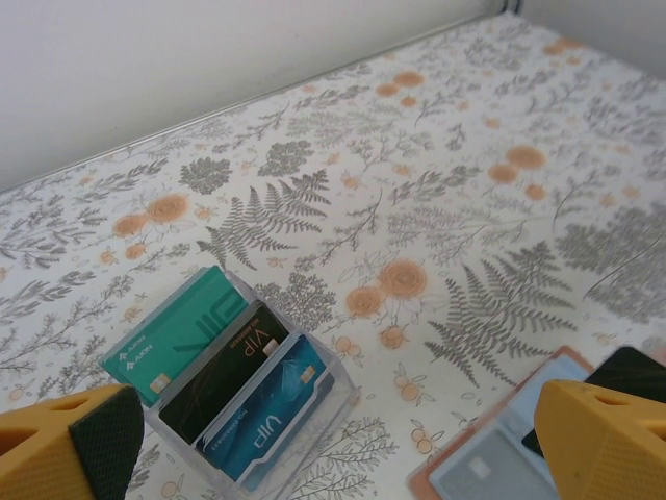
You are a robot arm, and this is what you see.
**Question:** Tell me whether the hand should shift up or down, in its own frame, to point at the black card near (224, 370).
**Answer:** down

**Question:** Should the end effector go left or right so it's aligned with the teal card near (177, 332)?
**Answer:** left

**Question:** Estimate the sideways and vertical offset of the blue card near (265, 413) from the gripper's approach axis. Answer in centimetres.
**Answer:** 4.2 centimetres left and 12.9 centimetres down

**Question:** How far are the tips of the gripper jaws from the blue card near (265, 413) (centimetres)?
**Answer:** 17.9 centimetres

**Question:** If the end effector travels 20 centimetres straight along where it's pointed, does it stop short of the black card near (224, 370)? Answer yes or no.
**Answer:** no

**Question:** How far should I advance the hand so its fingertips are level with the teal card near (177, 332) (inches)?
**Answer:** 5.7 inches

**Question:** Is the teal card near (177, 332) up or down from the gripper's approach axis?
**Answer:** down

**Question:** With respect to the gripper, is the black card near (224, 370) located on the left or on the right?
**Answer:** left

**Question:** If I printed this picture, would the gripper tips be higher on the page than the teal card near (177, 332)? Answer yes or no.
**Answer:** no

